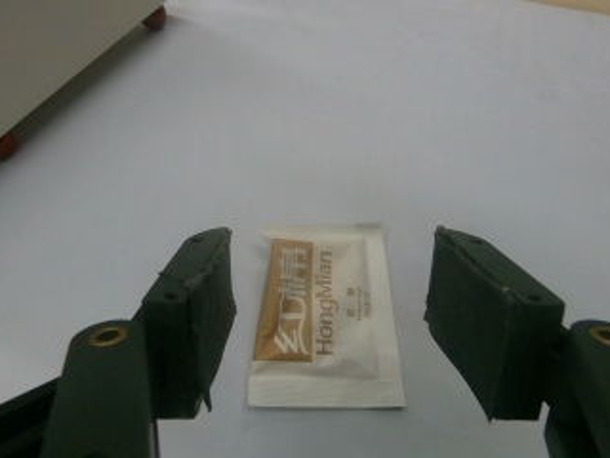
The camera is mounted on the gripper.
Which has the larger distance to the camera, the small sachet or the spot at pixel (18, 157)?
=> Depth comparison of the small sachet and the spot at pixel (18, 157): the farther is the spot at pixel (18, 157).
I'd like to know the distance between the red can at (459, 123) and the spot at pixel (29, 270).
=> I can't answer that: there isn't a red can in the photo.
